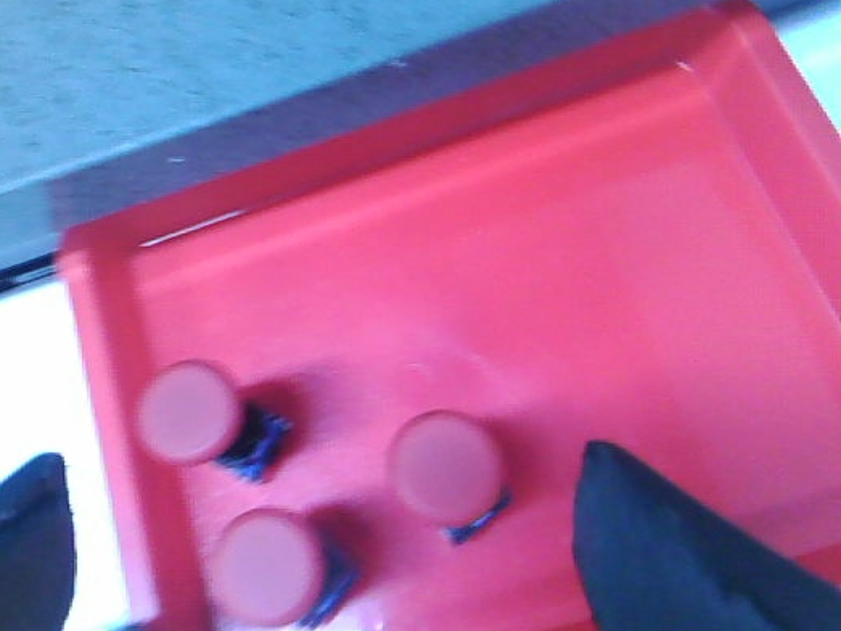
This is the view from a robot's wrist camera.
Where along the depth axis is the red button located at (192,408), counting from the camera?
28.1 centimeters from the camera.
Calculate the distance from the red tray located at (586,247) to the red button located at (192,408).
Straight line: 19.0 centimeters.
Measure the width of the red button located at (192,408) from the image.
Roughly 3.7 centimeters.
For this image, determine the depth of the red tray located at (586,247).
I'd say 35.4 centimeters.
